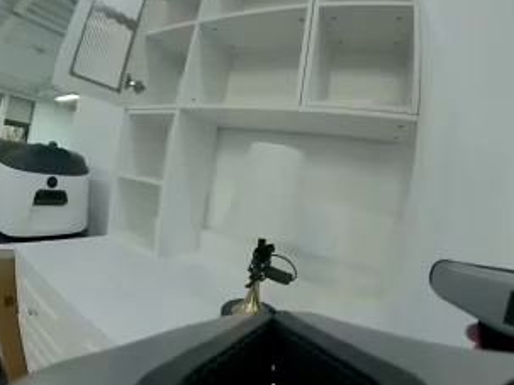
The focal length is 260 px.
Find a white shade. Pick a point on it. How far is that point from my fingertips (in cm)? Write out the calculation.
Where the fingertips would meet: at (288, 298), depth ≈ 11.0 cm
White shade: at (265, 207), depth ≈ 46.3 cm
Forward = object depth − fingertip depth = 46.3 − 11.0 = 35.3 cm
Right of the fingertips ≈ -1.7 cm
Down from the fingertips ≈ -0.5 cm
Total distance = √(forward² + right² + down²) = √(35.3² + (-1.7)² + (-0.5)²) = 35.3 cm
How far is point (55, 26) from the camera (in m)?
2.150
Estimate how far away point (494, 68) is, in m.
0.658
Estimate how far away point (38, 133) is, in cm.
517.3
